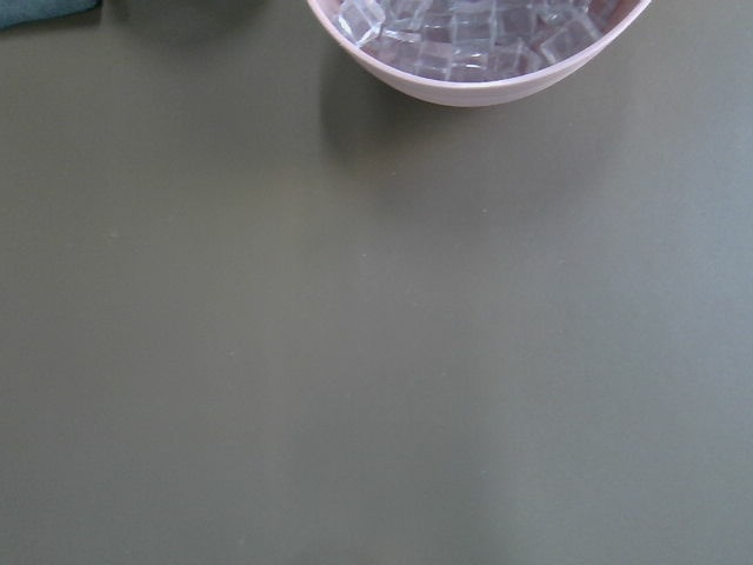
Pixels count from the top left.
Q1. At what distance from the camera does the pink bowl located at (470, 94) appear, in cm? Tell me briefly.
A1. Close to 27.8 centimetres.

